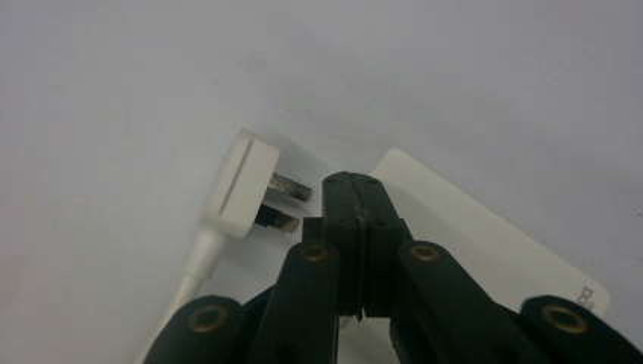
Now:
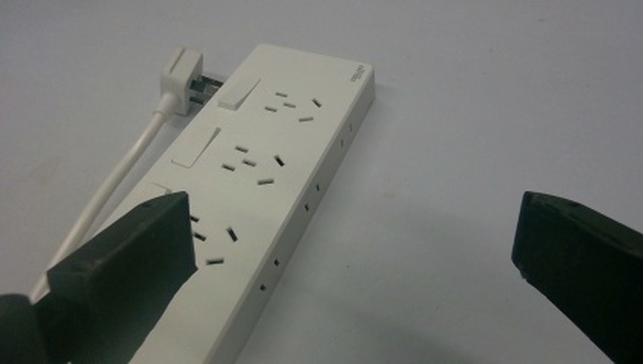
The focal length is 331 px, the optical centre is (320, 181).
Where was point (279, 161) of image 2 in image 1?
out of view
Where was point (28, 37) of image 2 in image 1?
out of view
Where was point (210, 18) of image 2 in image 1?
out of view
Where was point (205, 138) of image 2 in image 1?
out of view
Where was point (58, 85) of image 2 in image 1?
[22, 83]
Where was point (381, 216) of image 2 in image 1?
out of view
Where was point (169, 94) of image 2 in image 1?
[212, 236]
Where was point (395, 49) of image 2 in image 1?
[622, 175]
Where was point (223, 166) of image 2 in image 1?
out of view
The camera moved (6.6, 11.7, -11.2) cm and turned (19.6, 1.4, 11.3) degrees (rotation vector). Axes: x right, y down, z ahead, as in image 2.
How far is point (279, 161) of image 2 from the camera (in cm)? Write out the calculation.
Same point in image 1: out of view, so can't triangulate
Depth by eye: about 16.9 cm
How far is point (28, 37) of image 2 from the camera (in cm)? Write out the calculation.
Same point in image 1: out of view, so can't triangulate
Depth by eye: about 32.6 cm
